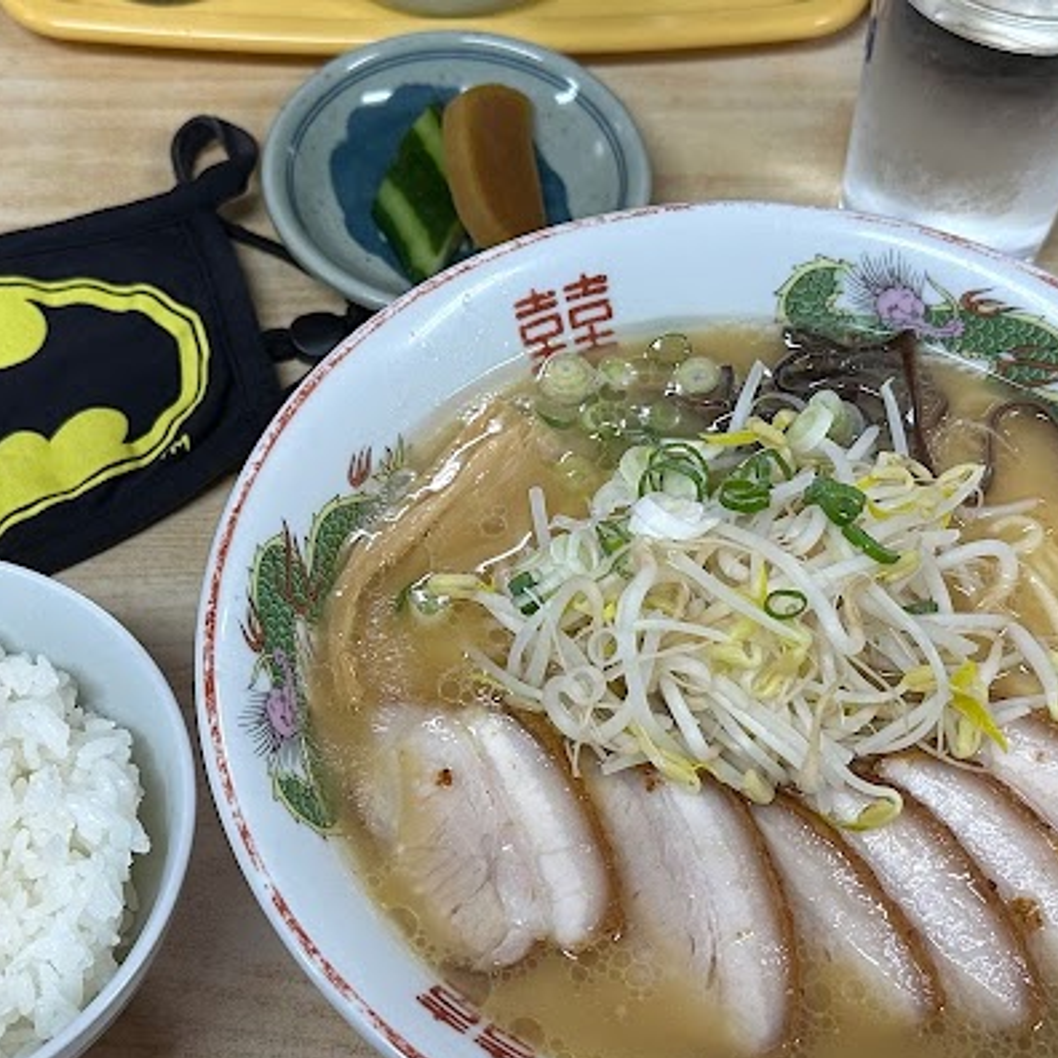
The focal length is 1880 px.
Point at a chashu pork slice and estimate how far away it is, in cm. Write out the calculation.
Pixel: (701, 901)
Edge pixels: (626, 770), (781, 1043)
Size in pixels = √((781 - 626)² + (1043 - 770)²) = 314 px
True size ≈ 5.4 cm
Depth = focal length × true size / size in pixels = 1880 × 5.4 / 314 = 32.3 cm
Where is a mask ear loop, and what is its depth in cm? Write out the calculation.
Pixel: (241, 164)
Edge pixels: (191, 118), (327, 354)
Size in pixels = √((327 - 191)² + (354 - 118)²) = 272 px
True size ≈ 6.1 cm
Depth = focal length × true size / size in pixels = 1880 × 6.1 / 272 = 42.2 cm
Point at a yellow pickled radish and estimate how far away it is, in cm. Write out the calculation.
Pixel: (492, 164)
Edge pixels: (482, 84), (503, 241)
Size in pixels = √((503 - 482)² + (241 - 84)²) = 158 px
True size ≈ 3.6 cm
Depth = focal length × true size / size in pixels = 1880 × 3.6 / 158 = 42.8 cm
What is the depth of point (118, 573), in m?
0.398
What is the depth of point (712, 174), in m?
0.467
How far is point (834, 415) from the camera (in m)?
0.370
